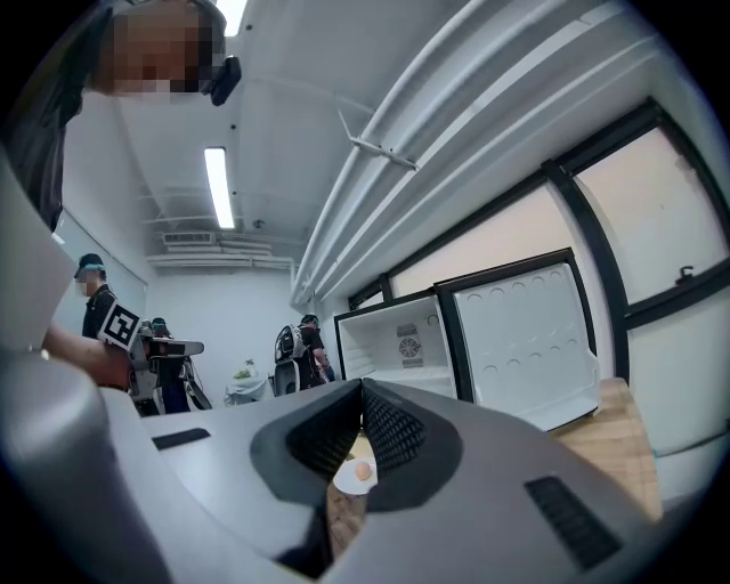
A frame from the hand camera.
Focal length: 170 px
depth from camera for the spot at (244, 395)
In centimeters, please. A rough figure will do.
202
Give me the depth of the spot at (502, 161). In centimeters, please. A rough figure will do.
59
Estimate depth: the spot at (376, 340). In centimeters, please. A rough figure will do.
78
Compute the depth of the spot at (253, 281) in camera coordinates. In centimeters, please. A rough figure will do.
290
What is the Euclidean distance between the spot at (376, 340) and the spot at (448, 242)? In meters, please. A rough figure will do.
0.97
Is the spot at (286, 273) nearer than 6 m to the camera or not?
yes
